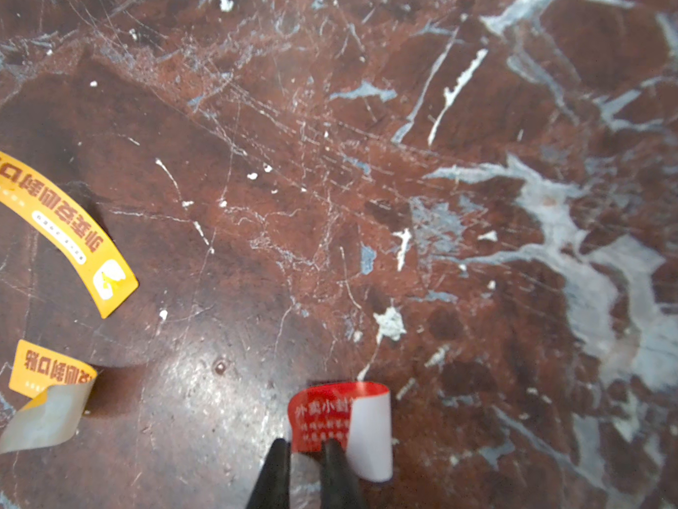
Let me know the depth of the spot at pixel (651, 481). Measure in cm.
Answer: roughly 9.7 cm
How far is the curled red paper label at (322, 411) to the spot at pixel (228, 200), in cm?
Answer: roughly 7.5 cm
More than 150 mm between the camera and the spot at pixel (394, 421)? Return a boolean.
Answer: false
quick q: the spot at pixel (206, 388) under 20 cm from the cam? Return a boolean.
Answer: true
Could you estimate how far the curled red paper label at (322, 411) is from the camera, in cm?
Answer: roughly 10.4 cm
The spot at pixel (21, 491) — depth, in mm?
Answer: roughly 120 mm
